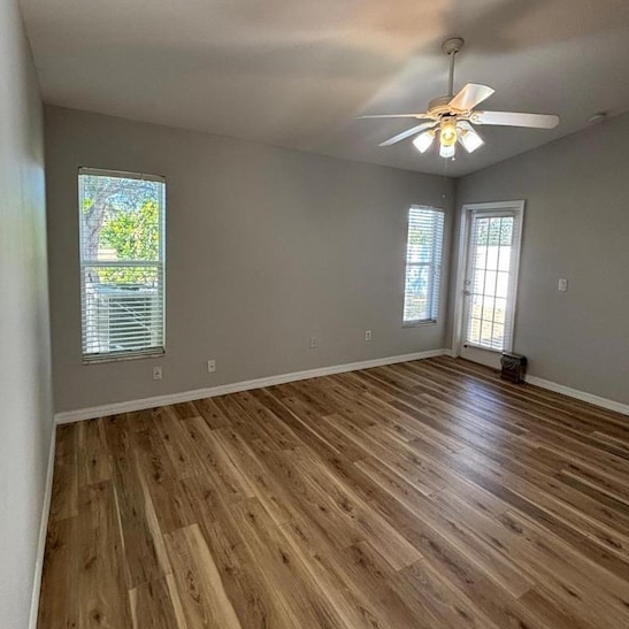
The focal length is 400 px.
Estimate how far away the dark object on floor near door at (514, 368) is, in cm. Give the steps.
Opposite edges: (513, 352), (513, 383)
Actual span ≈ 36.0 cm
Apparent span = 383 − 352 = 31 px
Distance from the camera = focal length × actual span / apparent span = 400 × 36.0 / 31 = 464.5 cm
